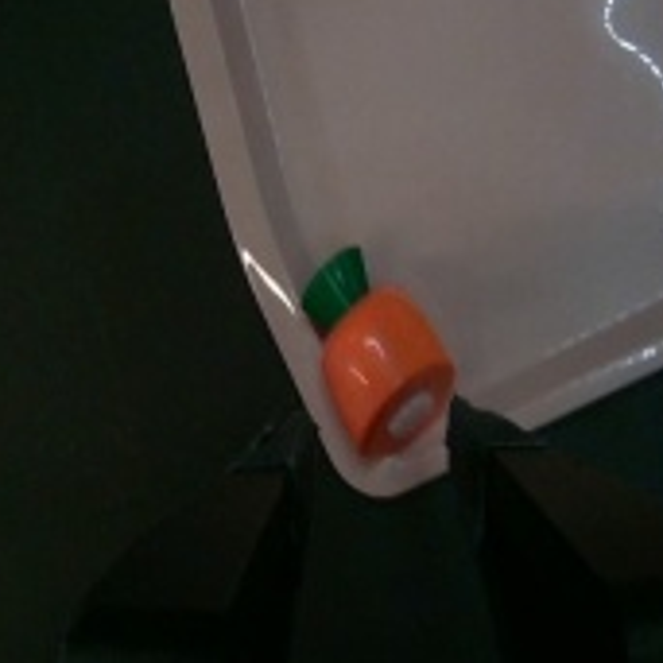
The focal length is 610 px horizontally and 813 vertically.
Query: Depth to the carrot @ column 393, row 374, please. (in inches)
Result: About 7.0 in from the camera.
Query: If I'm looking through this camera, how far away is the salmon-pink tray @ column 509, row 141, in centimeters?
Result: Somewhere near 19.6 cm.
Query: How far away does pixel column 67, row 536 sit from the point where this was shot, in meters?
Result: 0.236 m.
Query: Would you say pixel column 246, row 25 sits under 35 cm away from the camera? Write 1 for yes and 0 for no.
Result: 1
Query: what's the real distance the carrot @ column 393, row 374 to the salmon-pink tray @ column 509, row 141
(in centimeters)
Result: Around 7.0 cm.
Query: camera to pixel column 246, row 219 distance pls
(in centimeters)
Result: About 20.3 cm from the camera.
